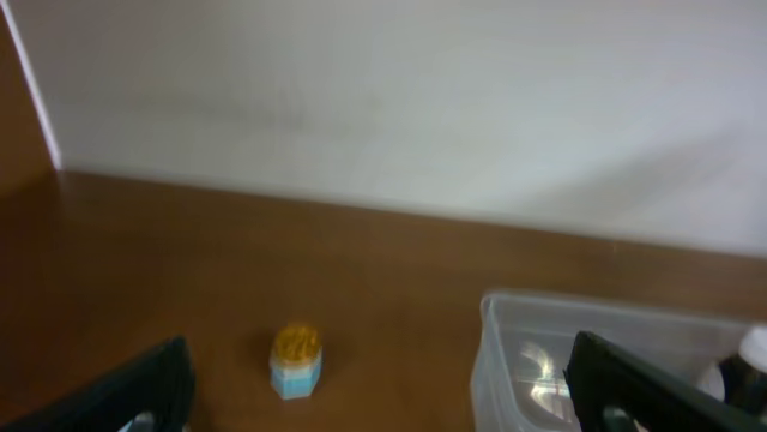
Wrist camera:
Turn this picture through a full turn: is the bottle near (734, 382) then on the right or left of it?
right

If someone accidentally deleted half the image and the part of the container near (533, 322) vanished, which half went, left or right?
right

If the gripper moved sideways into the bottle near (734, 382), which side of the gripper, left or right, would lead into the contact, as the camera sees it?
right

